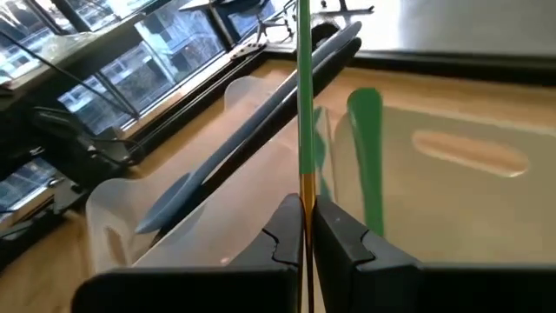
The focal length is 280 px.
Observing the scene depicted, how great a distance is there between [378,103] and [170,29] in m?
3.255

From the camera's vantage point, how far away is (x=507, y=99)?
24.2cm

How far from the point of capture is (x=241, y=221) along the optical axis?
0.886 ft

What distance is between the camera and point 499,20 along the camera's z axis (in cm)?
32.5

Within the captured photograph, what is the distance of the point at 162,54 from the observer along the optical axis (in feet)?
9.616

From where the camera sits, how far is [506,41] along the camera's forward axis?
11.50 inches

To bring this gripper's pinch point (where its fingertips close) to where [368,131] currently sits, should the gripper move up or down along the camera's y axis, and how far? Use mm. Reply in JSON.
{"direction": "up", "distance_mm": 33}

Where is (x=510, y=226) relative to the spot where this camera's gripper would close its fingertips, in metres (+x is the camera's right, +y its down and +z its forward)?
(0.124, 0.023, 0.055)

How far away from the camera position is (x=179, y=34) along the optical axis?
9.711 feet

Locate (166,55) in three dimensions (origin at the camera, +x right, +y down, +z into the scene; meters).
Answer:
(-1.230, -1.065, 2.950)

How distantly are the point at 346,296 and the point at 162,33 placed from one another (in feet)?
10.958

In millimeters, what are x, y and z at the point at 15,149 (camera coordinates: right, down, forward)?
(-342, -8, 356)

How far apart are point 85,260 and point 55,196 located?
17.6 cm

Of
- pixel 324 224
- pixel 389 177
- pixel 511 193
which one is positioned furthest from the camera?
pixel 389 177

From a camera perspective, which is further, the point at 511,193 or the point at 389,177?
the point at 389,177

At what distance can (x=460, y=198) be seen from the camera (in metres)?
0.190

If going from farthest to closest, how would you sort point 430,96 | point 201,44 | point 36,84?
point 201,44 → point 36,84 → point 430,96

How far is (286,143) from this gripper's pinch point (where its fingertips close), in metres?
0.221

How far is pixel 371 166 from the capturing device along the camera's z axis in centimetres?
16.3

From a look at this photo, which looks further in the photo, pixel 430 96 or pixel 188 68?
pixel 188 68

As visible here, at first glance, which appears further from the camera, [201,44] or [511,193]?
[201,44]

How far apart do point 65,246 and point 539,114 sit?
21.39 inches

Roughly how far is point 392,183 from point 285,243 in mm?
181

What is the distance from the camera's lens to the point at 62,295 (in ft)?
1.008

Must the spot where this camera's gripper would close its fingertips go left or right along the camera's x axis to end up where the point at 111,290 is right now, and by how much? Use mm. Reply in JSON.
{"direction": "left", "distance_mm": 32}

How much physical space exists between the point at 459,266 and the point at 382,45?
1.286 feet

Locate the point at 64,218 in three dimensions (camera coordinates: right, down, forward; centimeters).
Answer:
(-33.2, 9.5, 42.3)
